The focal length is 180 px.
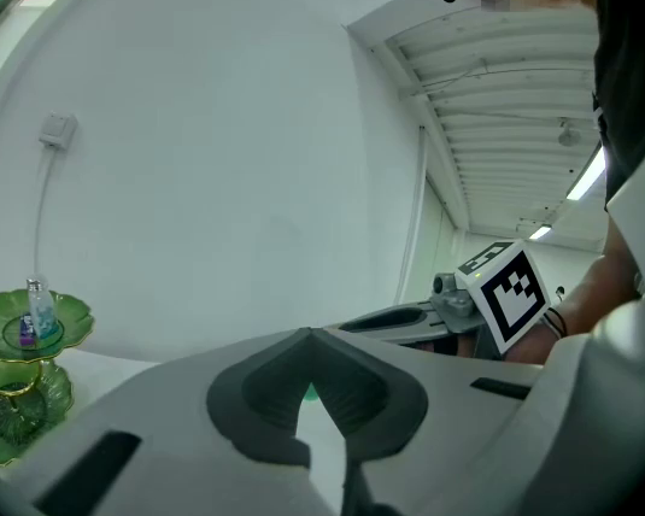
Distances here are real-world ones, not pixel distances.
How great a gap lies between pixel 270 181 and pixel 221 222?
0.214 meters

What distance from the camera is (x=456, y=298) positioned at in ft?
0.479

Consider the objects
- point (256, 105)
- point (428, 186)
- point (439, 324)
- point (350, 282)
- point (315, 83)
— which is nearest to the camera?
point (439, 324)

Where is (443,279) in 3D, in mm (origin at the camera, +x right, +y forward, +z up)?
(125, 173, -24)

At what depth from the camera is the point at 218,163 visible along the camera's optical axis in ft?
1.428

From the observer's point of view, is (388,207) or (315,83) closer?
(315,83)

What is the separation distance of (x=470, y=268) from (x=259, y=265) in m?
0.569

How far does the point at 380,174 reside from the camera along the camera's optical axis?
1005 millimetres

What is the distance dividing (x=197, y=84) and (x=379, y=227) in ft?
3.589

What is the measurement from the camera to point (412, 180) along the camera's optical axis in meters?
1.375

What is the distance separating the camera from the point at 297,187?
24.99 inches

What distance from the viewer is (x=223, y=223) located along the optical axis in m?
0.488

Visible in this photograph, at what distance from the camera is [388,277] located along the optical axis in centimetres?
131.8

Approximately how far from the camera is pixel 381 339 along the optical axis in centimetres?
15.1

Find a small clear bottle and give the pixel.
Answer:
(36,314)

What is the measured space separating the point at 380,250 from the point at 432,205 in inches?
72.75

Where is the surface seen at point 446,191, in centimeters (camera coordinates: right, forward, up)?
(196.5, 245.9, 100.2)

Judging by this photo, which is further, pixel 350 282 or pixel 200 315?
pixel 350 282
